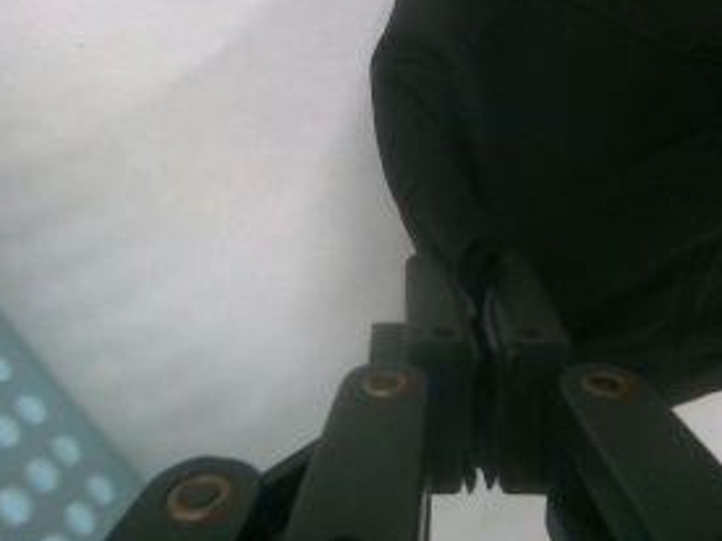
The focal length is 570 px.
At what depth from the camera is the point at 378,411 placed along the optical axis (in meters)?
0.067

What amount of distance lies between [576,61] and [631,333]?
0.316 ft

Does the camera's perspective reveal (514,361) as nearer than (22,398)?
Yes

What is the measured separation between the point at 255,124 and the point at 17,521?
124mm

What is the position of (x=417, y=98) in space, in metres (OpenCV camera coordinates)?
(0.018, -0.055, 0.177)

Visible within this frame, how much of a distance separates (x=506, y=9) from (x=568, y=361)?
0.490 ft

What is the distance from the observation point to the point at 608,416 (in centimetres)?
6.4

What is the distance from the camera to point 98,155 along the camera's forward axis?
0.183 meters

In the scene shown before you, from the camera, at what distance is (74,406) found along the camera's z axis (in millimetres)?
187

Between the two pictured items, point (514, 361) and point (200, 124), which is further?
point (200, 124)

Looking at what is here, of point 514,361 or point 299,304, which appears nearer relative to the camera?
point 514,361

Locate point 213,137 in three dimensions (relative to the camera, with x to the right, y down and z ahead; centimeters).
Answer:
(-4.7, -4.3, 18.6)

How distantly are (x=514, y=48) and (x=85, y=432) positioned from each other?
7.30 inches

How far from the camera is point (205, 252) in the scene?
0.623 ft

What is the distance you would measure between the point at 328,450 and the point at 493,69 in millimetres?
159

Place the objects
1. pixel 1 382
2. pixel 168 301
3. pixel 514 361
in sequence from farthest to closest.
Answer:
pixel 168 301
pixel 1 382
pixel 514 361

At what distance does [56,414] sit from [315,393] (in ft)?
0.254

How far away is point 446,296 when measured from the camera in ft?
0.307

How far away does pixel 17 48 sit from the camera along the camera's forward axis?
0.177 meters

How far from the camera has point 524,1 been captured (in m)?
0.187

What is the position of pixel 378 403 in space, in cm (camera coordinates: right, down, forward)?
(0.2, 1.6, 6.9)

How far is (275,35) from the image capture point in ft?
0.603

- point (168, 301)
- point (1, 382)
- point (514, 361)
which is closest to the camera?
point (514, 361)
